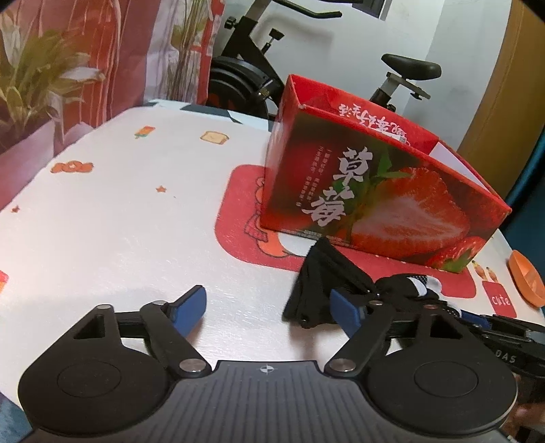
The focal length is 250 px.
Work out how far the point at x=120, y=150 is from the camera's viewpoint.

Somewhere near 29.5 centimeters.

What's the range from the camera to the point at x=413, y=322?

8.5 centimeters or so.

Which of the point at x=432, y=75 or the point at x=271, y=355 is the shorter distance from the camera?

The point at x=271, y=355 is nearer.

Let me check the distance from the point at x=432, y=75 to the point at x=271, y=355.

Approximately 100.2 centimeters.

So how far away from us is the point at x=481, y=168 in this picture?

The camera is 61.2 centimeters from the point at x=481, y=168.

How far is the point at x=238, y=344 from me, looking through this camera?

Depth: 16.3 centimeters.

